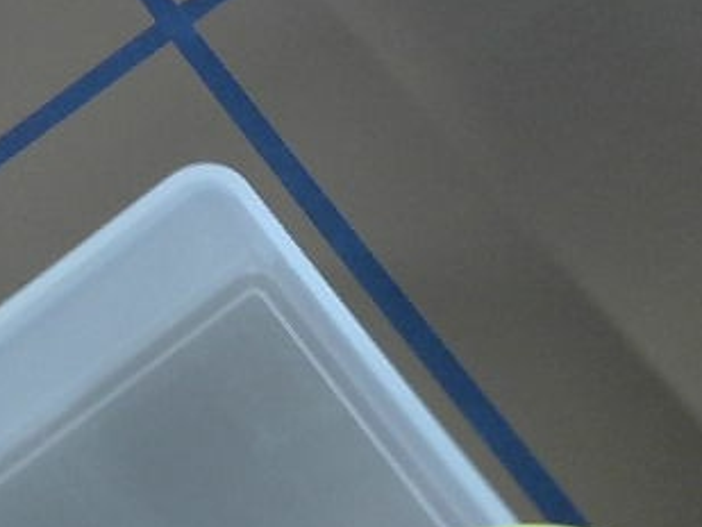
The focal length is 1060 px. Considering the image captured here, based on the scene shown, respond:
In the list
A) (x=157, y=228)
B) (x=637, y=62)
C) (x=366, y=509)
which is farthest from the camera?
(x=637, y=62)

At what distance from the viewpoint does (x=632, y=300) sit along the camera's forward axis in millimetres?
360

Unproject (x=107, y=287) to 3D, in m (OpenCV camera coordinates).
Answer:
(-0.069, 0.007, 0.295)

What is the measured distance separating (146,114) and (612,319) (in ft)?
0.577

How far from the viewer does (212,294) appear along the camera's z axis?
36.0cm

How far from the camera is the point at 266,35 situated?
0.384m

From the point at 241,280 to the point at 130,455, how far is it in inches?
2.79

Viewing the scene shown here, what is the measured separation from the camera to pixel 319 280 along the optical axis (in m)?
0.266

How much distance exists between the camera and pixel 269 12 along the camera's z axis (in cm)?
38.6

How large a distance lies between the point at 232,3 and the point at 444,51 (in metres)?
0.080

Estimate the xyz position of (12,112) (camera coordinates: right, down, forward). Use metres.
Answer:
(-0.127, -0.057, 0.384)

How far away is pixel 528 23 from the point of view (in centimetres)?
38.0

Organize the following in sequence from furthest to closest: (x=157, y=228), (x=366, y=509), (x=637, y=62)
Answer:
(x=637, y=62) → (x=366, y=509) → (x=157, y=228)

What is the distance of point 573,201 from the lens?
0.367 metres

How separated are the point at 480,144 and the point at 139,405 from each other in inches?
5.83

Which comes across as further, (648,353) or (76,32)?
(76,32)

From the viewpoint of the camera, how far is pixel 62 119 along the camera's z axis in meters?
0.382

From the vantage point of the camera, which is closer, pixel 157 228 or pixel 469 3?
pixel 157 228

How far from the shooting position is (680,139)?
14.54 inches

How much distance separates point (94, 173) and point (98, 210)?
14mm

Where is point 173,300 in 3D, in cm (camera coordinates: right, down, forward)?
(-5.9, 1.3, 35.2)

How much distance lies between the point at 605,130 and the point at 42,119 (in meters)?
0.201
